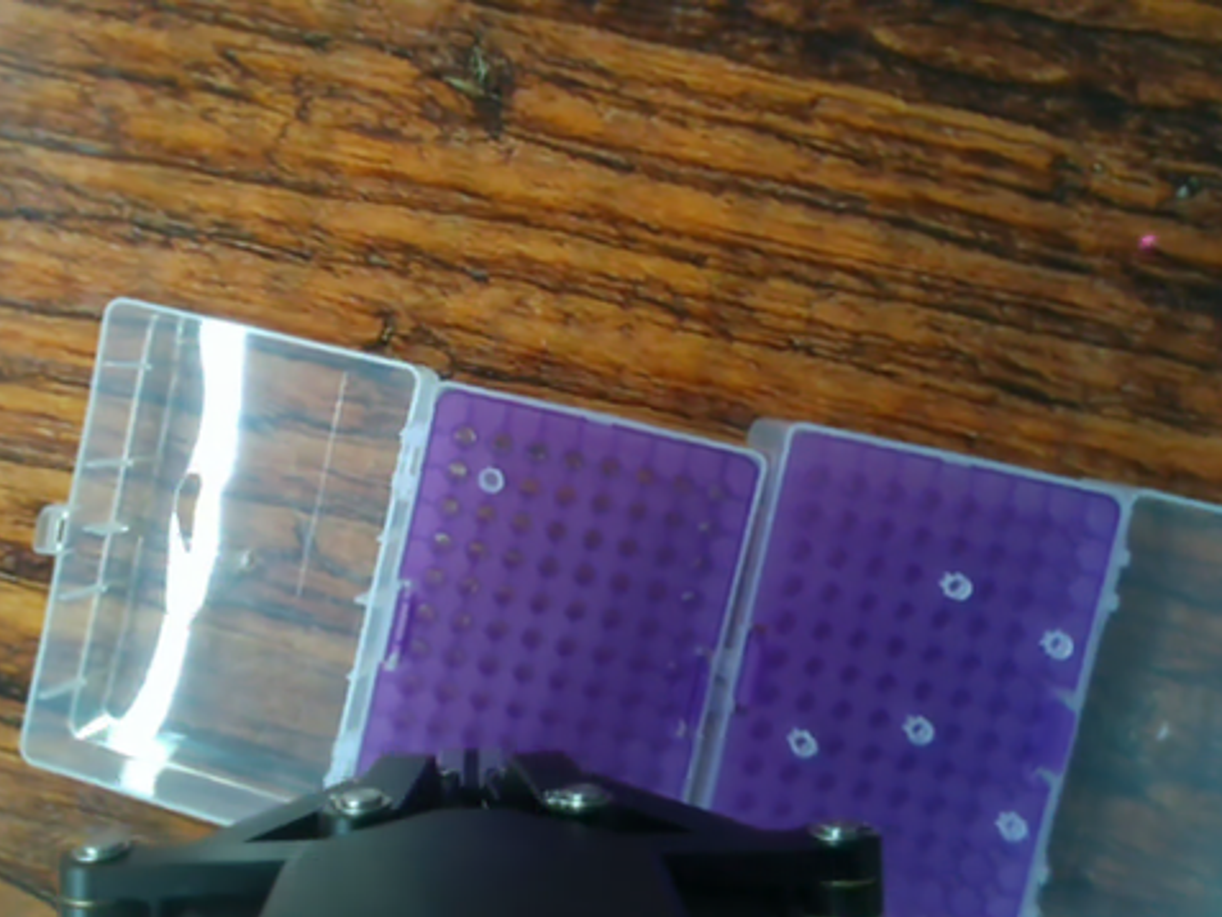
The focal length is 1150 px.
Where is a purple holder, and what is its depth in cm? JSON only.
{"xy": [933, 600], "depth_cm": 27.7}
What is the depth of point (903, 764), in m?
0.280
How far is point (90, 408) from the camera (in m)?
0.304
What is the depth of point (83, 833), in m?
0.333
